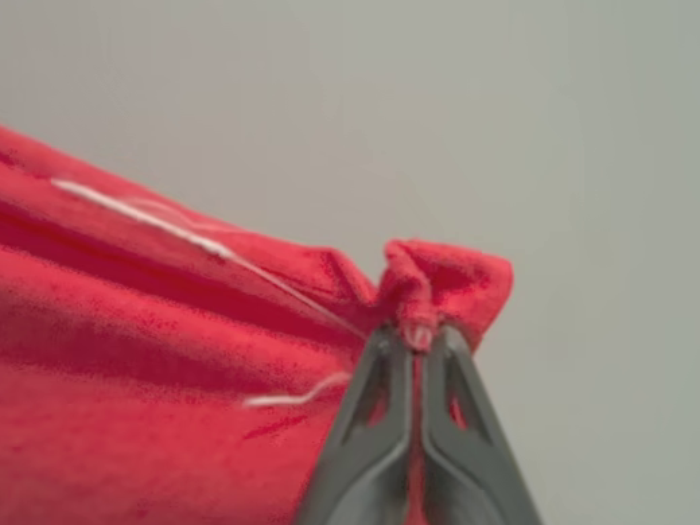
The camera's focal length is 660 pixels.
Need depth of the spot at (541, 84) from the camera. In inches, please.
13.6 inches
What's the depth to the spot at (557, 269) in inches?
13.8 inches
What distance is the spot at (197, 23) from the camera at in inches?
12.6 inches
